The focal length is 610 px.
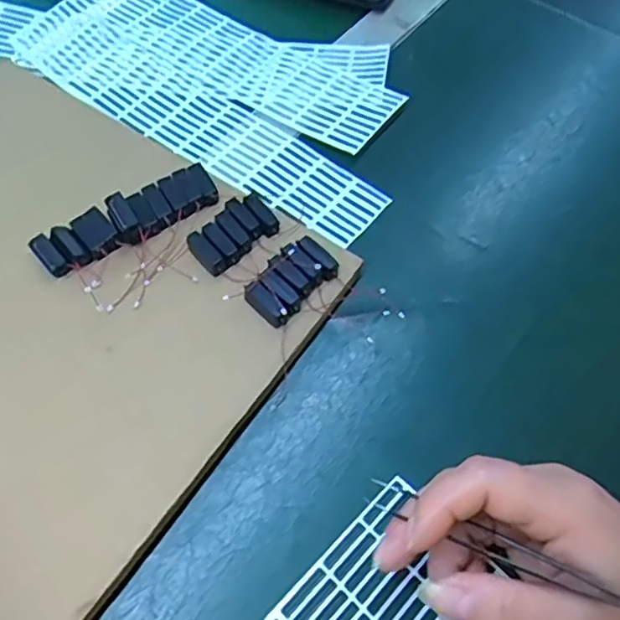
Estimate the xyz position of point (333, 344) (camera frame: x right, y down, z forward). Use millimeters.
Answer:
(13, 20, 348)

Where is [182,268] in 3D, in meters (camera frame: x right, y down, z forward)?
(-0.075, -0.024, 0.356)

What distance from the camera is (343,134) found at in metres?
0.420

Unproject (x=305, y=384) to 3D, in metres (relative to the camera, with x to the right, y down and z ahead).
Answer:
(-0.003, 0.041, 0.335)

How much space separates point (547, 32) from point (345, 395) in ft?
1.253

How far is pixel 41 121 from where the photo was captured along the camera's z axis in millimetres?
508

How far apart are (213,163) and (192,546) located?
24.6 cm

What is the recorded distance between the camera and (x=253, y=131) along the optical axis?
430mm

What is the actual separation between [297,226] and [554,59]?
29.0 centimetres

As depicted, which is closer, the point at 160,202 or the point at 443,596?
the point at 443,596

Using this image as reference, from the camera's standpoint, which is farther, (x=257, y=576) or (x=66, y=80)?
(x=66, y=80)

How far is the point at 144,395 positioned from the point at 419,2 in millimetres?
391

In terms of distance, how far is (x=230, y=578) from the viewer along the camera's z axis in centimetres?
28.5

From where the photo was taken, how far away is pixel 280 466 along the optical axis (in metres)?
0.312

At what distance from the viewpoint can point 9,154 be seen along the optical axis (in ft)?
1.669

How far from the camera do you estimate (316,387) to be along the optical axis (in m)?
0.334

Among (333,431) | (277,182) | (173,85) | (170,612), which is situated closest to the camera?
(170,612)

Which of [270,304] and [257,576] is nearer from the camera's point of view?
[257,576]

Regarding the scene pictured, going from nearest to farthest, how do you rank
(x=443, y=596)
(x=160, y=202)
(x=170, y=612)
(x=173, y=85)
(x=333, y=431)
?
(x=443, y=596)
(x=170, y=612)
(x=333, y=431)
(x=160, y=202)
(x=173, y=85)

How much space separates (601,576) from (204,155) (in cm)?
33.6

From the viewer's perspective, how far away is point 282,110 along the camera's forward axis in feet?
1.445

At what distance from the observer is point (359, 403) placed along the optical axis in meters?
0.327

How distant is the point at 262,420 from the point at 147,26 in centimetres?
34.8
